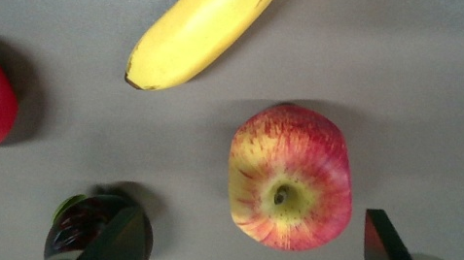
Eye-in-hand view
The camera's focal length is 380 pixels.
1. Project the centers of the dark plum and the apple onto the image's horizontal axis. Which end of the resulting interval, right or left, comes from the apple?
right
2. Rotate the picture 90 degrees clockwise. Does the apple end up below or above the dark plum?
below
3. Using top-left origin pixel coordinates, which of the dark plum or the apple has the maximum vertical coordinate?
the dark plum
